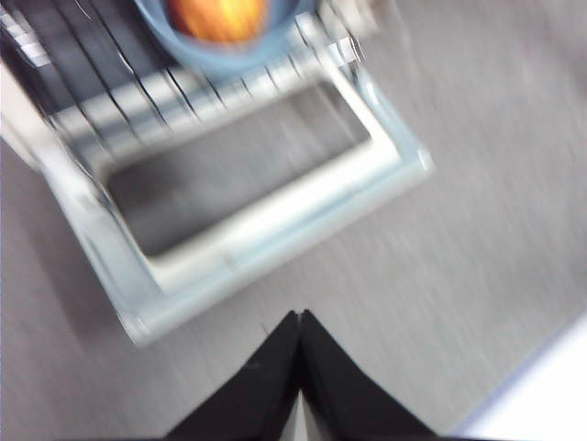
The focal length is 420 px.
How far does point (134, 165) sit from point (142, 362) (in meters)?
0.172

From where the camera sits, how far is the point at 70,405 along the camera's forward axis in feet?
1.015

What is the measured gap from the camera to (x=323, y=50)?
441 millimetres

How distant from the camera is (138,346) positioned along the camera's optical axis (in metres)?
0.331

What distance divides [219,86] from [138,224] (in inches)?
5.74

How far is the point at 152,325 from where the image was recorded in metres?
0.295

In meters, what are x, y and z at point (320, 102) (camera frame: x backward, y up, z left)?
(-0.442, 0.126, -0.021)

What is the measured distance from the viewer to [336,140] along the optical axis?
1.407ft

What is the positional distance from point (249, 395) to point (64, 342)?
306mm

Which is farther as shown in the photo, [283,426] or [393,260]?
[393,260]

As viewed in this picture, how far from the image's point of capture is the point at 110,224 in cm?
32.7

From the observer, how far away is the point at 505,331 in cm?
38.7

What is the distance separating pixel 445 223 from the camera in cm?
41.6

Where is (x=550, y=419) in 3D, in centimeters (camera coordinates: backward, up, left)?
(-36.4, -17.3, -21.9)

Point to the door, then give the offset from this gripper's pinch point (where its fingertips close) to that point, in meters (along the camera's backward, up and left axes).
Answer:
[274, 220], offset (-0.223, 0.030, 0.023)

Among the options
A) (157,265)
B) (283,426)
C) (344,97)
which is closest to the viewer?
(283,426)

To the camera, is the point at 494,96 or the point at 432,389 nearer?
the point at 432,389

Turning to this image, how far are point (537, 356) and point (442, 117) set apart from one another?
0.258 meters
